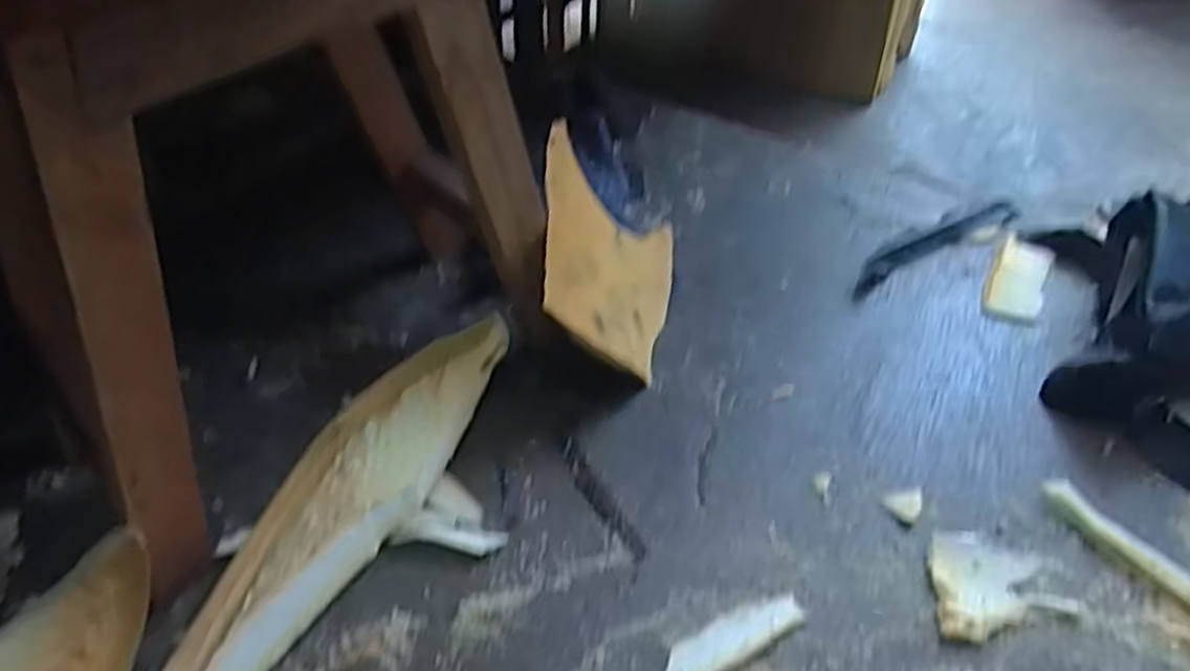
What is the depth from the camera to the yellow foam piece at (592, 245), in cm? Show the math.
Opposite edges: (559, 119), (648, 385)
Physical size across the view ≈ 28.6 cm
Size in the image = sqrt((648 - 559)^2 + (385 - 119)^2) = 280 px
Focal length ≈ 840 px
Depth = focal length * physical size / size in the image = 840 * 28.6 / 280 = 85.8 cm
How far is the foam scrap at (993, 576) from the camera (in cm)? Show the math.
Opposite edges: (936, 606), (1081, 606)
Physical size across the view ≈ 11.8 cm
Size in the image = 1081 - 936 = 145 px
Depth = focal length * physical size / size in the image = 840 * 11.8 / 145 = 68.4 cm
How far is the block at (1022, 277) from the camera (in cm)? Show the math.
Opposite edges: (1029, 243), (1004, 319)
Physical size across the view ≈ 9.0 cm
Size in the image = sqrt((1029 - 1004)^2 + (319 - 243)^2) = 80 px
Depth = focal length * physical size / size in the image = 840 * 9.0 / 80 = 94.5 cm
